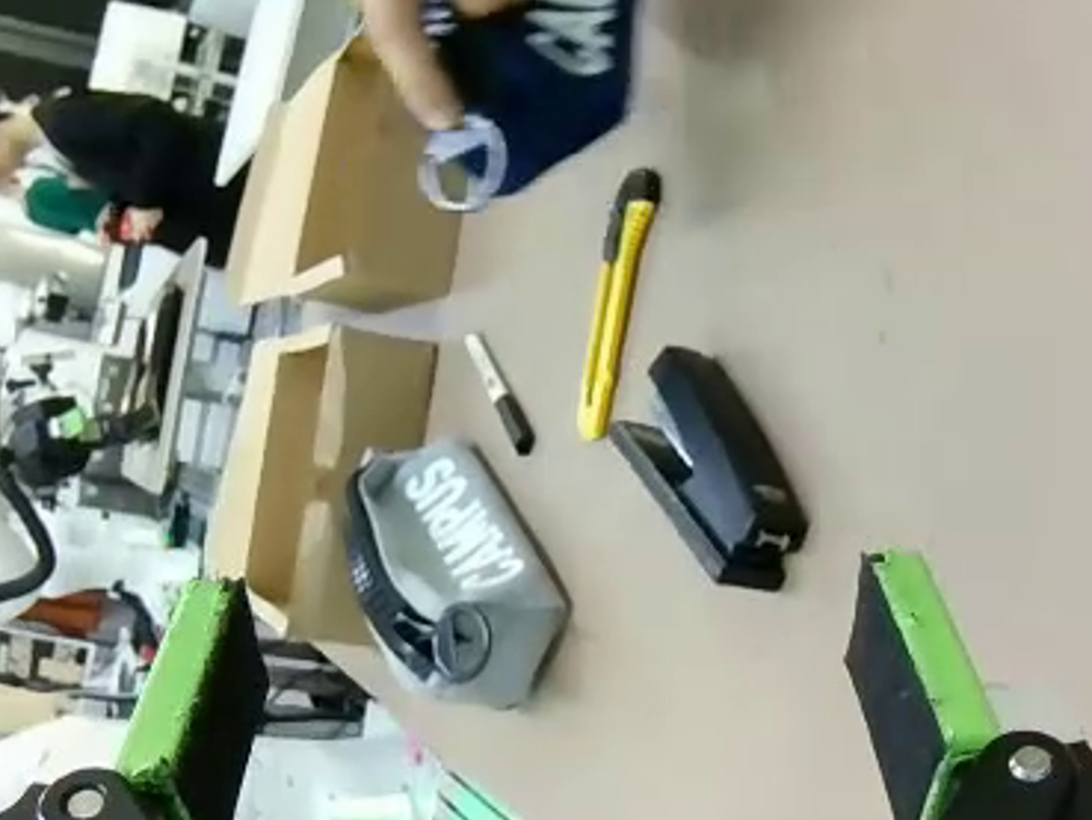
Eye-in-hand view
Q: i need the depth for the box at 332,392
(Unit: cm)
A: 80.3
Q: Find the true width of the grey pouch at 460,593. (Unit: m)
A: 0.101
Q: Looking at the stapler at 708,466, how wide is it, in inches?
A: 2.0
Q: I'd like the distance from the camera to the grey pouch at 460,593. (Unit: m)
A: 0.566
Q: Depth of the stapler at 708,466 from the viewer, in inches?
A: 16.9
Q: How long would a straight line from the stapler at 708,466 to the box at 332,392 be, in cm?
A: 42.6
